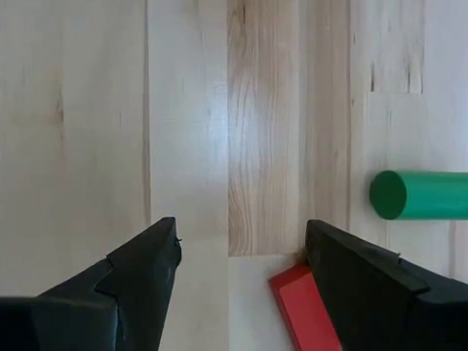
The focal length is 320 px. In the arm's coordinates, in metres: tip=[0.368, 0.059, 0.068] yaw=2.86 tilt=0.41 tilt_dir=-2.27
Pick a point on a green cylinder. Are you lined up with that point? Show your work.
Green cylinder: at (410, 194)
Going straight down, the gripper lands at: (211, 211)
Offset right in the picture ≈ 0.106 m
Offset up in the picture ≈ 0.010 m
Picture right, in the arm's axes = (cos(yaw), sin(yaw)) = (cos(2.86), sin(2.86)) = (-0.961, 0.278)
Picture up, in the arm's axes = (-sin(yaw), cos(yaw)) = (-0.278, -0.961)
Move = offset right × picture right + offset up × picture up = 0.106 × (-0.961, 0.278) + 0.010 × (-0.278, -0.961) = (-0.105, 0.020) m
Target = tip + move = (0.368, 0.059) + (-0.105, 0.020) = (0.263, 0.079) m
Distance to move = √((-0.105)² + 0.020²) = 0.107 m
Lined up (within 0.02 m)? 0.107 ≥ 0.02, so no
